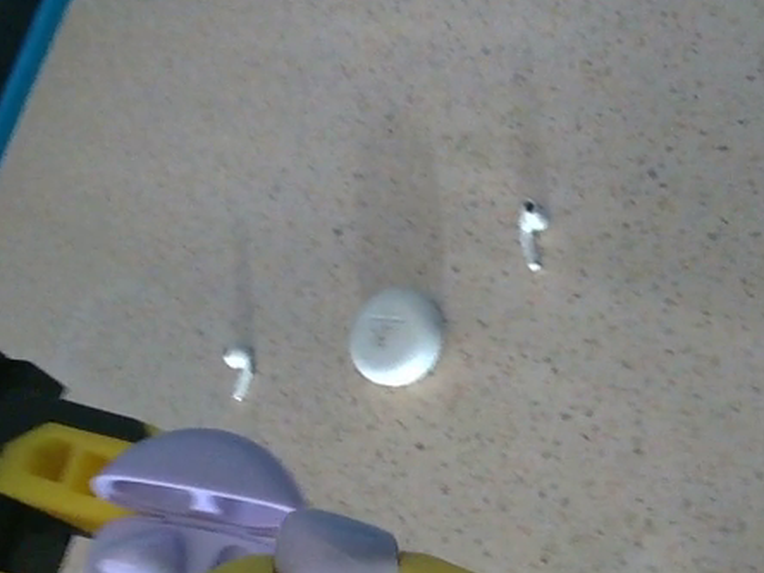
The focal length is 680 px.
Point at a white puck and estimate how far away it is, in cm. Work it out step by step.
Location: (396, 338)
Opposite edges: (391, 387), (402, 287)
Span in the image = sqrt((402 - 391)^2 + (387 - 287)^2) = 101 px
Physical span ≈ 4.9 cm
Depth = focal length * physical span / span in the image = 680 * 4.9 / 101 = 33.0 cm
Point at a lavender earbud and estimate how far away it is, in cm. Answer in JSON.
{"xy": [332, 560], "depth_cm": 8.2}
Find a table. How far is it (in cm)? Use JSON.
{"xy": [668, 74], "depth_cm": 30.2}
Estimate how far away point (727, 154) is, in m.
0.279
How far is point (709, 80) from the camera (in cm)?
29.1
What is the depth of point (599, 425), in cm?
28.2
